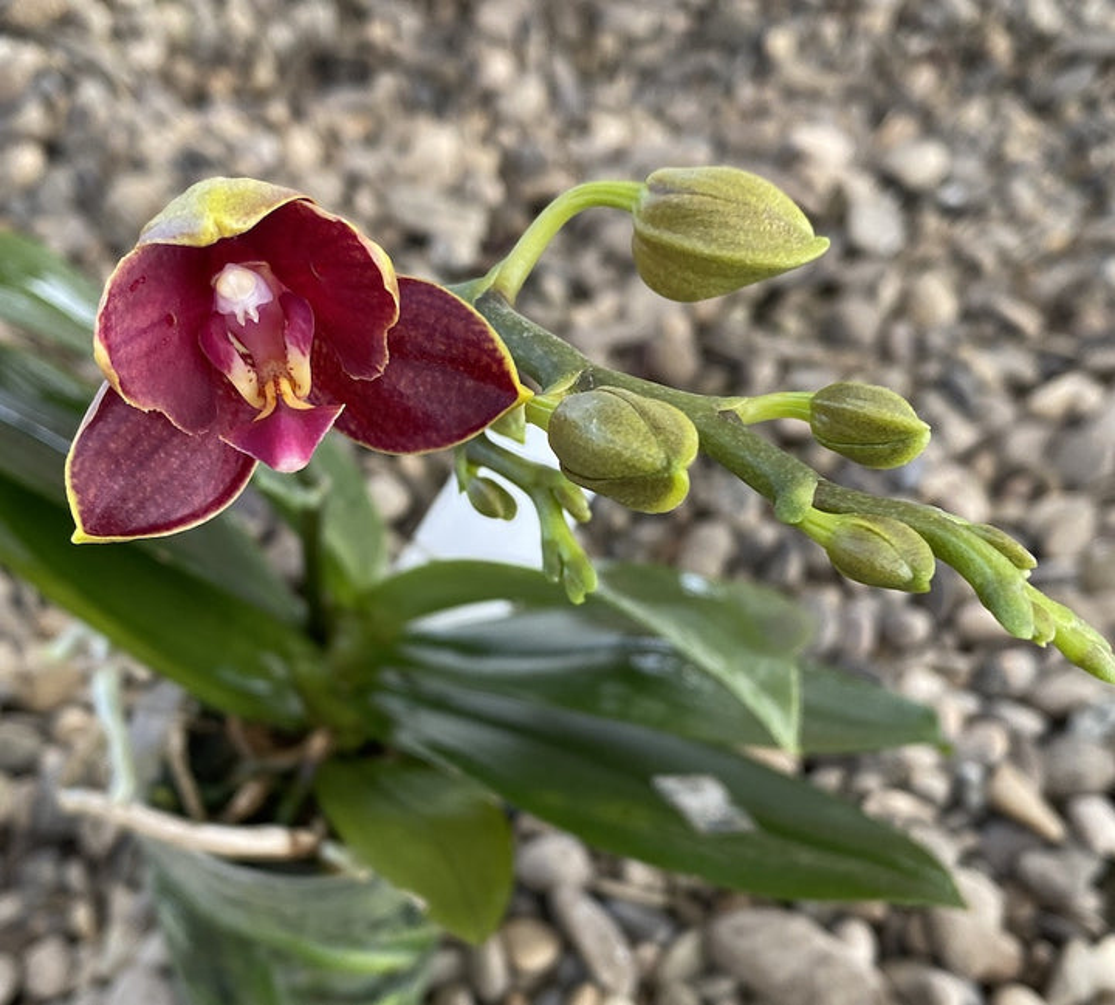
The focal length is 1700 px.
Input: How far off is the green flower stem @ <699, 408> from whoever took this picture? (in mm) Reply in plain English.
Output: In this image, the depth of the green flower stem @ <699, 408> is roughly 213 mm.
Input: The green flower stem @ <699, 408> from the orchid flower @ <265, 358>, distance? (in mm) Reply in plain English.
Output: Measured point to point, the green flower stem @ <699, 408> and the orchid flower @ <265, 358> are 54 mm apart.
Input: Which object, pixel <603, 699> or the orchid petal @ <426, 377>, has more distance to the camera? Reply in plain English.
Output: Out of pixel <603, 699> and the orchid petal @ <426, 377>, the one further from the camera is pixel <603, 699>.
Input: Which has the larger depth value, pixel <411, 864> or pixel <635, 431>? Reply in plain English.
Output: Between pixel <411, 864> and pixel <635, 431>, the object deeper in the scene is pixel <411, 864>.
Input: How far from the camera would you say the orchid flower is? (in mm) Reply in plain English.
Output: Measured from the camera, the orchid flower is 210 mm away.
Input: Looking at this photo, what's the depth of the unopened bud @ <716, 233>? (in mm) Reply in plain English.
Output: In camera coordinates, the unopened bud @ <716, 233> has a depth of 220 mm.
